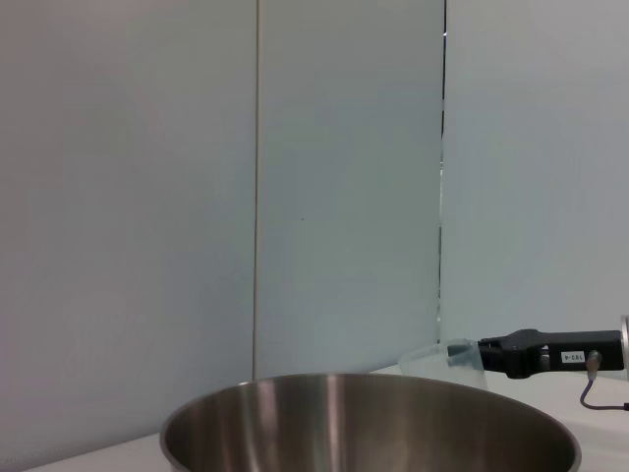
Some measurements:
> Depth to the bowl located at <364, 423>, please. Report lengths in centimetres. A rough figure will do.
42 centimetres
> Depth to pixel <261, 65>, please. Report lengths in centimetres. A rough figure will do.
66 centimetres
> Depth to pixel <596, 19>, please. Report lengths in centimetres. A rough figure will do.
79 centimetres
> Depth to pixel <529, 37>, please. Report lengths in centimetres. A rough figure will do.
85 centimetres
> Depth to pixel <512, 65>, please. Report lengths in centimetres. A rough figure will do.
87 centimetres
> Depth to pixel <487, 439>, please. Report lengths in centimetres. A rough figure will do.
38 centimetres
